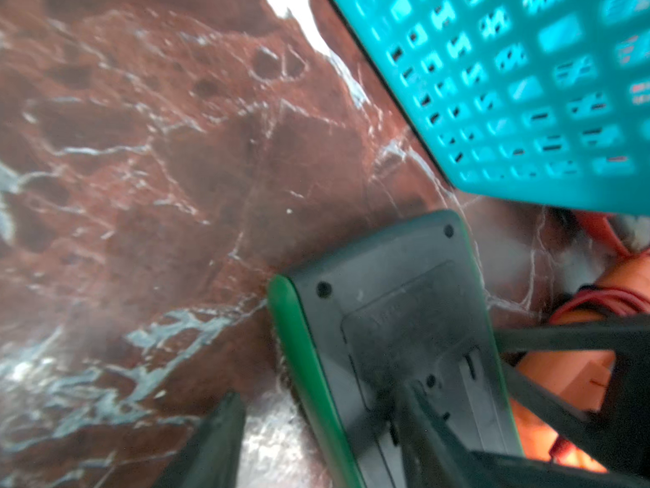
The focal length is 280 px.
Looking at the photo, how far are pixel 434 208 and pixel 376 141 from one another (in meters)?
0.049

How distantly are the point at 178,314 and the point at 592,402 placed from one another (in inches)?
7.99

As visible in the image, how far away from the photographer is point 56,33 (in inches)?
3.15

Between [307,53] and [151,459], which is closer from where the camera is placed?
[151,459]

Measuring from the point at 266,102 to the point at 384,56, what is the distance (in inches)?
2.35

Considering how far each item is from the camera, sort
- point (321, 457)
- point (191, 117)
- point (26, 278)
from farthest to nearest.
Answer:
1. point (321, 457)
2. point (191, 117)
3. point (26, 278)

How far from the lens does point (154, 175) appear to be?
9.2 centimetres

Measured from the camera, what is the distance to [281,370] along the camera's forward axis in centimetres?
11.1

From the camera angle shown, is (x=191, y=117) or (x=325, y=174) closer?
(x=191, y=117)

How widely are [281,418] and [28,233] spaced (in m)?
0.099

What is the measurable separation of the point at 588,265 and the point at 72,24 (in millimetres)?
355

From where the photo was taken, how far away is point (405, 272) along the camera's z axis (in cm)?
10.7

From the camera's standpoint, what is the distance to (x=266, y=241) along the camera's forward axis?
0.110 m

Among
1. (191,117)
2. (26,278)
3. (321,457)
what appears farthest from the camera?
(321,457)

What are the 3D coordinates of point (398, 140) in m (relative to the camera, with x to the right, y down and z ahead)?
(0.038, -0.050, 0.144)

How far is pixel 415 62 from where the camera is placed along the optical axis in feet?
0.392

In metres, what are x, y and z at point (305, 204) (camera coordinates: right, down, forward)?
(-0.008, -0.015, 0.118)

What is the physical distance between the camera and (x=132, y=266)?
0.289 ft

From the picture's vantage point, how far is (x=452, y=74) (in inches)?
4.43

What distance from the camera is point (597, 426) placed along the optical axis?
13.0cm

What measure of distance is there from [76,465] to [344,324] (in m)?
0.087

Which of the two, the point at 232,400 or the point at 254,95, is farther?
the point at 254,95

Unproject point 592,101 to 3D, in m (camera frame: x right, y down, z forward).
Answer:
(0.083, -0.042, 0.089)
